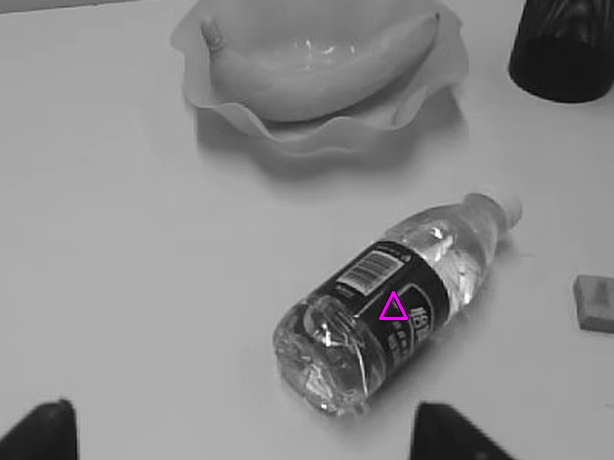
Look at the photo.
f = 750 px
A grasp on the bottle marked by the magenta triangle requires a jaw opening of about 57 mm.
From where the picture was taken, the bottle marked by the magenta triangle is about 376 mm away.
